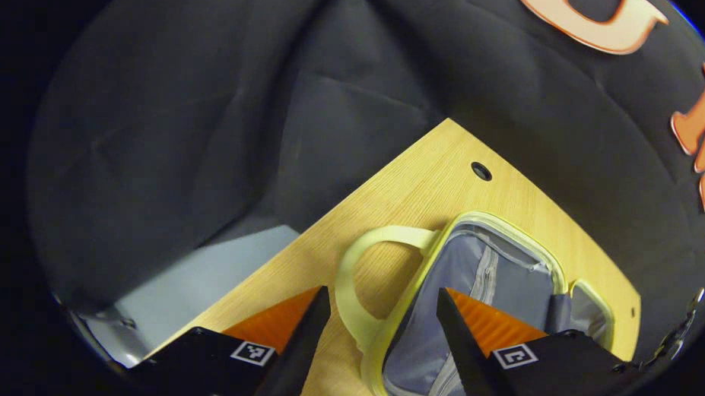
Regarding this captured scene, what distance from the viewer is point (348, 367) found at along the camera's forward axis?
0.164 metres

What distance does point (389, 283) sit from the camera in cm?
23.0

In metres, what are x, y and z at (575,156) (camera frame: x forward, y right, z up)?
(0.405, 0.545, 0.112)

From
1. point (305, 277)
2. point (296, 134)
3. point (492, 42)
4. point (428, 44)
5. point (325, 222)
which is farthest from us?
point (296, 134)

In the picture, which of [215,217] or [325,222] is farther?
[215,217]

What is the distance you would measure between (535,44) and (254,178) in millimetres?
946

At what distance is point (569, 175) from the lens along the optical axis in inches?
17.54

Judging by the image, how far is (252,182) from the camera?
830mm

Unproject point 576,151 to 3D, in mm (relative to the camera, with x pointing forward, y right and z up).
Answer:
(395, 539, 125)

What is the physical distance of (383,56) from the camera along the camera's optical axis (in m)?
0.543

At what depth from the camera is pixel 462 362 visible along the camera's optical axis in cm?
7.5

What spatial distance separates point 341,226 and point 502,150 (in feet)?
1.753

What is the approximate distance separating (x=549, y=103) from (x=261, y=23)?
0.684 m

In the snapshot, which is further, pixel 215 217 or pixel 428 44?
pixel 215 217

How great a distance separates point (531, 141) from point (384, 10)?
1.800ft

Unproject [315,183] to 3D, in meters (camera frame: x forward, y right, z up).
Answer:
(0.852, -0.130, 0.057)

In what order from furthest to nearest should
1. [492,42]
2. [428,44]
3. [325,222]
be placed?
[428,44], [492,42], [325,222]

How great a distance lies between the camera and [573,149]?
1.309 ft

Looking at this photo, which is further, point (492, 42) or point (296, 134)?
point (296, 134)

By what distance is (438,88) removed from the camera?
55.9 centimetres

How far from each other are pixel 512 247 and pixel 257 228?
0.937m

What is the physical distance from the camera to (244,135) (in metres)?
0.643

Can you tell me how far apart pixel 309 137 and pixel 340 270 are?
611 mm
